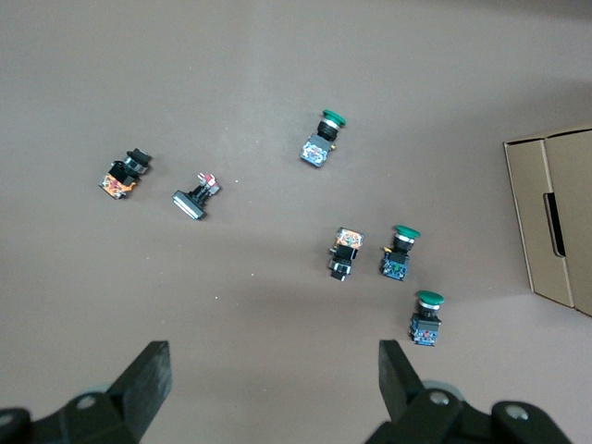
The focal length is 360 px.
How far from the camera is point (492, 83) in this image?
528 millimetres

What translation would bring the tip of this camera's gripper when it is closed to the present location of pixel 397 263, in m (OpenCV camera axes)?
(0.157, -0.001, 0.366)

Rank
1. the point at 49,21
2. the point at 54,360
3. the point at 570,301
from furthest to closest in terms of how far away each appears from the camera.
1. the point at 54,360
2. the point at 49,21
3. the point at 570,301

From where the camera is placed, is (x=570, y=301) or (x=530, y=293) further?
(x=530, y=293)

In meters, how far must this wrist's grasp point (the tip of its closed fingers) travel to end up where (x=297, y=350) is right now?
0.43

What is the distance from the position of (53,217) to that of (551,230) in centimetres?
72.2

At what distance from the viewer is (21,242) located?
54.7cm

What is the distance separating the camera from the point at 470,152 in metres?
0.54

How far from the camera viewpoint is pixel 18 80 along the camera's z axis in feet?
1.72

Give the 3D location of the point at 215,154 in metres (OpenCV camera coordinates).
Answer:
(-0.125, -0.103, 0.536)

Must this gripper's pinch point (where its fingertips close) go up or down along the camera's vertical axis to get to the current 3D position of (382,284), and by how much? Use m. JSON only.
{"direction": "down", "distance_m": 0.035}

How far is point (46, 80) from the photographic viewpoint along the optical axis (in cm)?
52.3

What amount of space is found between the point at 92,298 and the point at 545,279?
2.256 ft

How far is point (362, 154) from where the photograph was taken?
1.764ft

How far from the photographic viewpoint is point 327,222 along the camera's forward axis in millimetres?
547

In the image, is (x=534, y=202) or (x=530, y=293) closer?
(x=534, y=202)

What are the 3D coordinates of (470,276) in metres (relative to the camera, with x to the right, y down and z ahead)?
(0.269, 0.082, 0.557)

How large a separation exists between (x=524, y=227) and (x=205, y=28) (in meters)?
0.56

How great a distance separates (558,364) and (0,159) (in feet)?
3.04

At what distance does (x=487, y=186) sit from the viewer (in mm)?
543

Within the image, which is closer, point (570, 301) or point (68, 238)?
point (570, 301)

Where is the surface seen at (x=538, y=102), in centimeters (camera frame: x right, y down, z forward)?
(36.0, -18.2, 53.1)

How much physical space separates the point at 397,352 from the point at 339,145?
0.43 m

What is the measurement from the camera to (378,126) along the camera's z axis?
534 millimetres

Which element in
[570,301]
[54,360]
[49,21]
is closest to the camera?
[570,301]

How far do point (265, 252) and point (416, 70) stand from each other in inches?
13.85

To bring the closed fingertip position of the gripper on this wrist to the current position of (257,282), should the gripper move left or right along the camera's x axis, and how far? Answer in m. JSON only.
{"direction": "left", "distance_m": 0.052}
